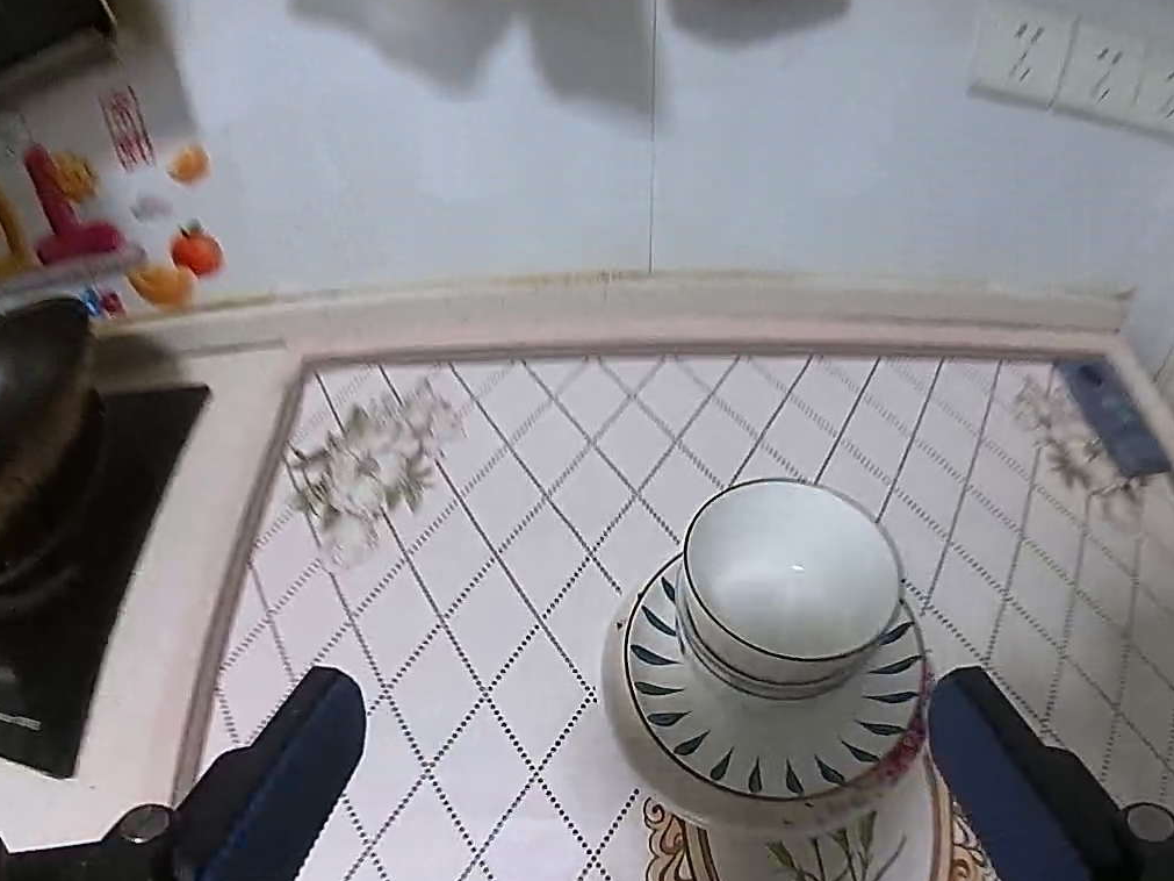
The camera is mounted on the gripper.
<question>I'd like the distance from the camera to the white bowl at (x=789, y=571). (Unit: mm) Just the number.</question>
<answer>380</answer>
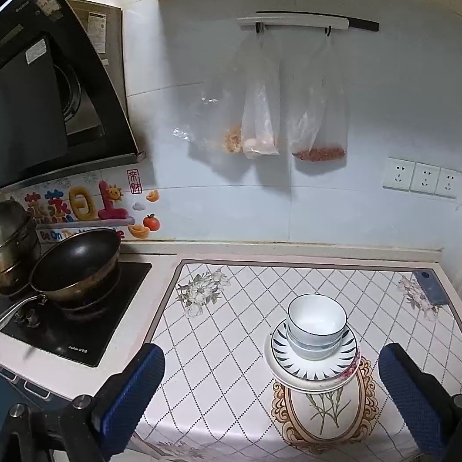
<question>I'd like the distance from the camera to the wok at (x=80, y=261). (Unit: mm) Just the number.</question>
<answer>681</answer>
